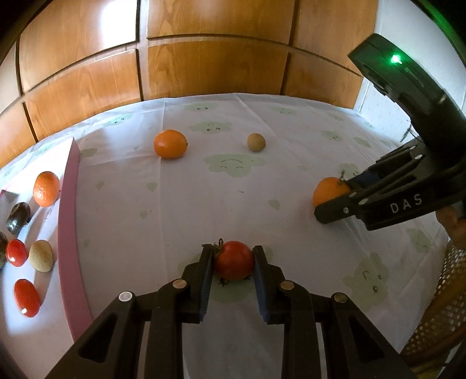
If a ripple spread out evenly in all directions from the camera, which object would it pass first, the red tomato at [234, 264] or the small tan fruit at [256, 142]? the red tomato
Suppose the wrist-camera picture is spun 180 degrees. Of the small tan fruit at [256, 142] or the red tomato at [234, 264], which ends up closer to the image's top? the red tomato
